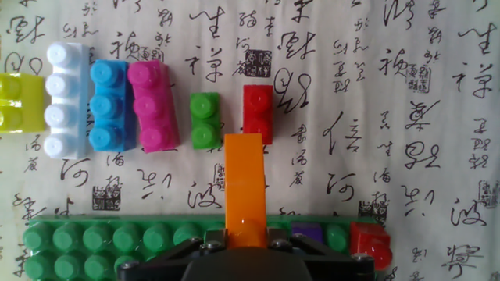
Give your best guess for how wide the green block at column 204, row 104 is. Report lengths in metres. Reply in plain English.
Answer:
Side to side, the width of the green block at column 204, row 104 is about 0.03 m.
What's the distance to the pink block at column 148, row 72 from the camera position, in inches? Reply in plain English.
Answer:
Measured from the camera, the pink block at column 148, row 72 is 14 in away.
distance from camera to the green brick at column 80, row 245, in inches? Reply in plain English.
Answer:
The distance from the camera to the green brick at column 80, row 245 is 15 in.
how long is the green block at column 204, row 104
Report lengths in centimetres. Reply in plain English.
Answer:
The overall length of the green block at column 204, row 104 works out to 6 cm.
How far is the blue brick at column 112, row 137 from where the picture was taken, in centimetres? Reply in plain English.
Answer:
The distance from the camera to the blue brick at column 112, row 137 is 35 cm.
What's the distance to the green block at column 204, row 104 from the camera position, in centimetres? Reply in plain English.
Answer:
Along the camera's viewing axis, the green block at column 204, row 104 is 37 cm out.
